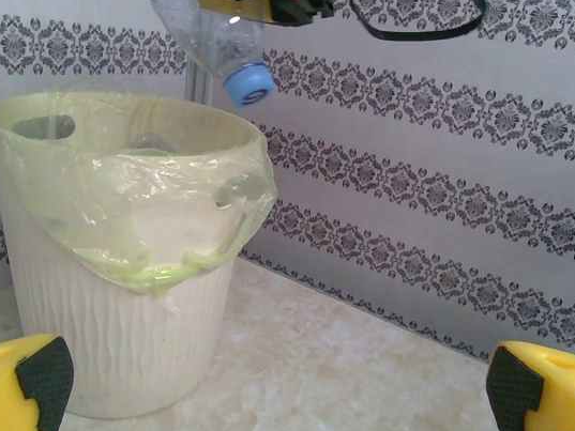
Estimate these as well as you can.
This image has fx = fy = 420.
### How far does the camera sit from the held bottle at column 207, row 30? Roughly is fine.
0.28 m, roughly.

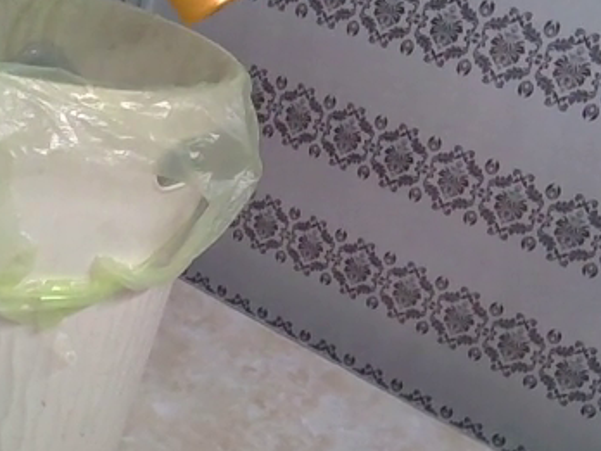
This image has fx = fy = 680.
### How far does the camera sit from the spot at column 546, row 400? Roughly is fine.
0.69 m, roughly.

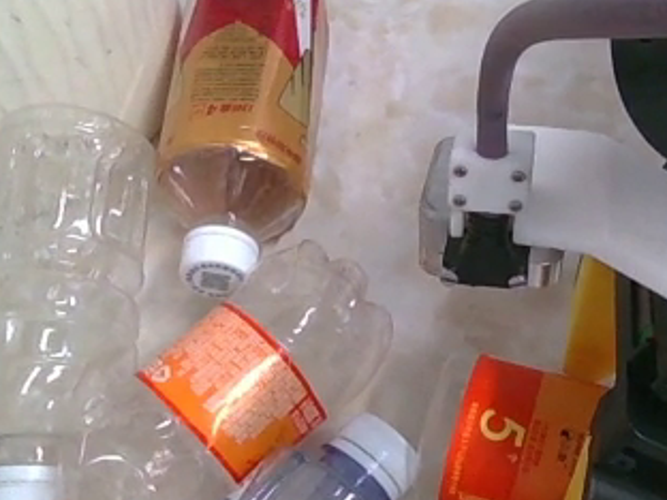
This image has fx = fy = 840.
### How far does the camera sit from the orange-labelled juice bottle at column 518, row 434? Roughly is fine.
0.27 m, roughly.

